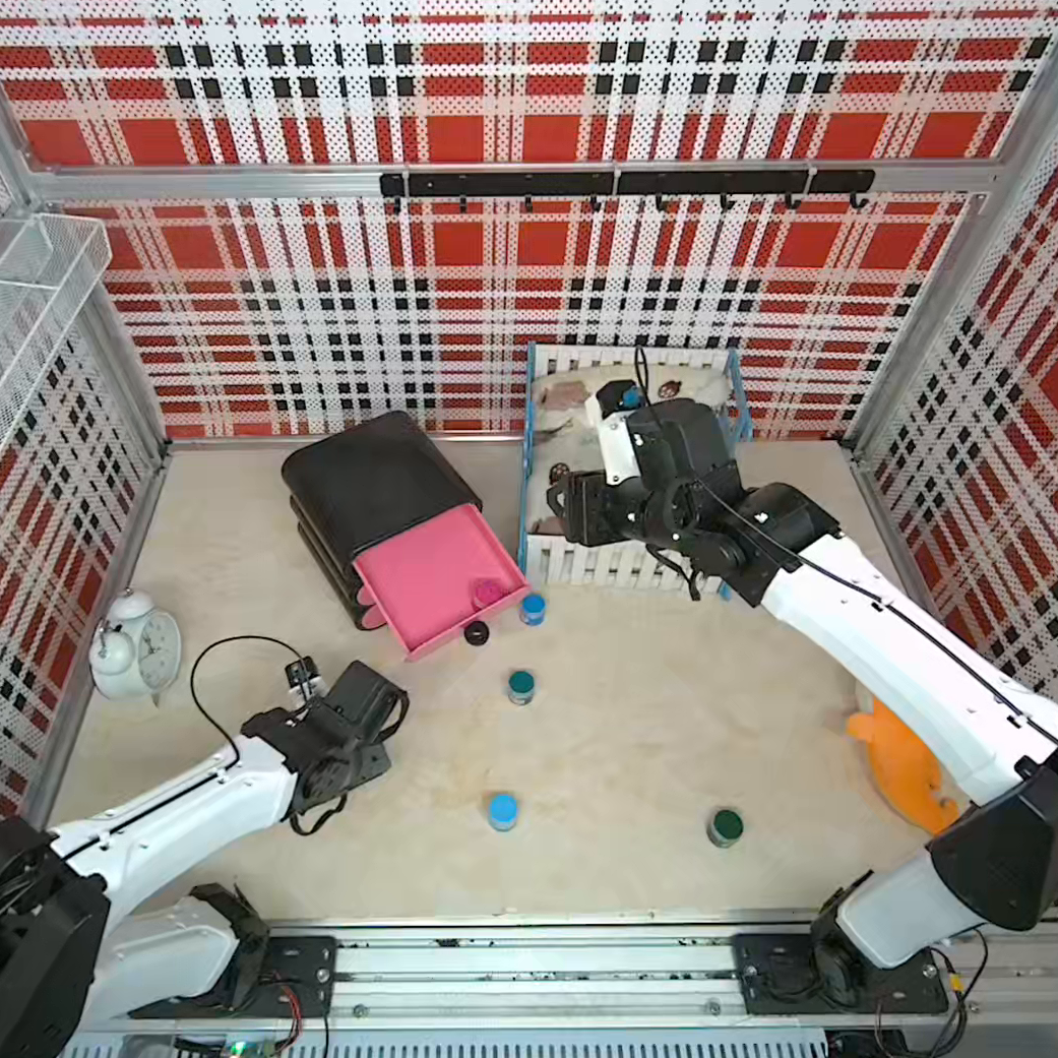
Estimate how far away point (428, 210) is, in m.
0.977
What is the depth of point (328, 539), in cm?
91.8
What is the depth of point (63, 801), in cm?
86.8
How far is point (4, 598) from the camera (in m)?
0.889
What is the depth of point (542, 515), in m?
1.047
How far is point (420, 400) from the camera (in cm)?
125.6
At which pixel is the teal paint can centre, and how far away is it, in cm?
(520, 685), 94.1 cm
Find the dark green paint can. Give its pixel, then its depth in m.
(724, 829), 0.814 m
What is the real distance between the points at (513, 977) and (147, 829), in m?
0.461
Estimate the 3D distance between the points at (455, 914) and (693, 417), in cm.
58.6
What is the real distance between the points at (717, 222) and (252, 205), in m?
0.610
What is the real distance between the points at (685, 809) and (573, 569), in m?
0.331
